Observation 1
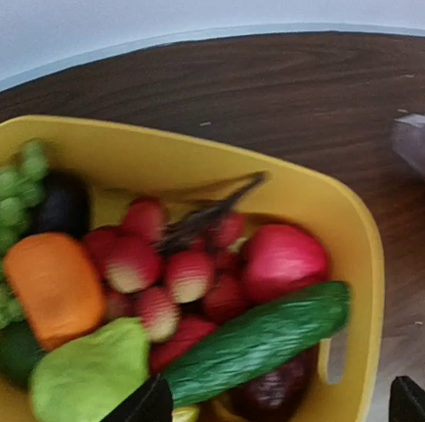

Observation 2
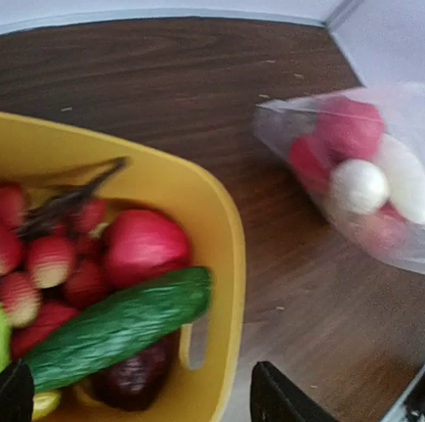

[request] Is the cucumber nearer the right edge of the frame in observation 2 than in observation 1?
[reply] no
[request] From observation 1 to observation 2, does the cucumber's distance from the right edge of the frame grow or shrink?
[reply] grow
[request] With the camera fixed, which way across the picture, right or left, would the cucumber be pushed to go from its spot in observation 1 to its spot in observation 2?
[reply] left
